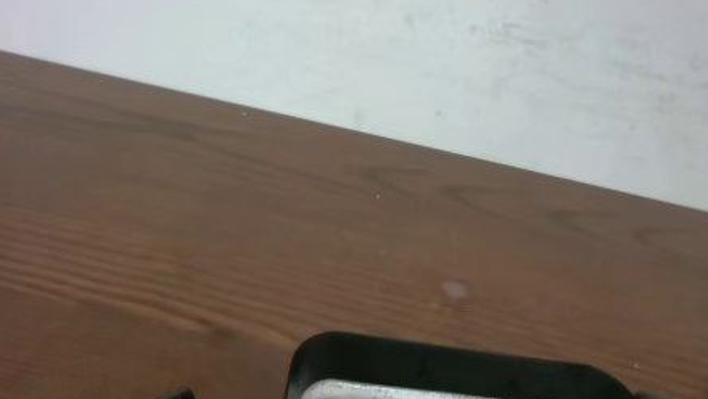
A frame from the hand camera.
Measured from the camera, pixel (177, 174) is 46 cm away.
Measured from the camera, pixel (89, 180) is 43 cm away.
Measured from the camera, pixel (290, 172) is 50 cm away.
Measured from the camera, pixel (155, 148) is 50 cm away.
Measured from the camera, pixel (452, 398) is 29 cm away.
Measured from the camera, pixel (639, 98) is 54 cm away.
